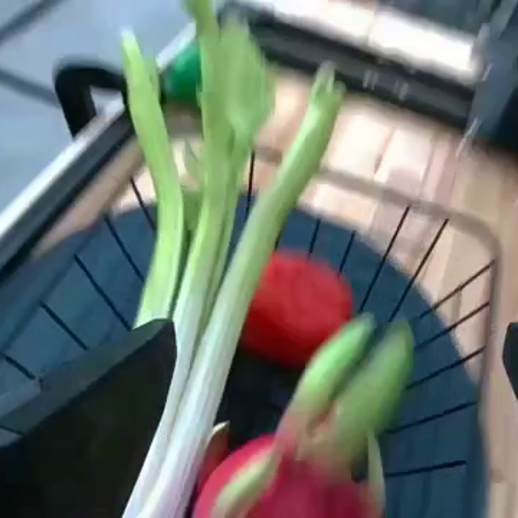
The forward offset of the dragon fruit near 292,468 from the gripper's fingertips along the gripper's pointing direction is 8 cm.
To line the gripper up with the dragon fruit near 292,468 in its own frame, it must move 12 cm down.
The sideways correction needed to align the end effector with the dragon fruit near 292,468 is 2 cm to the left.
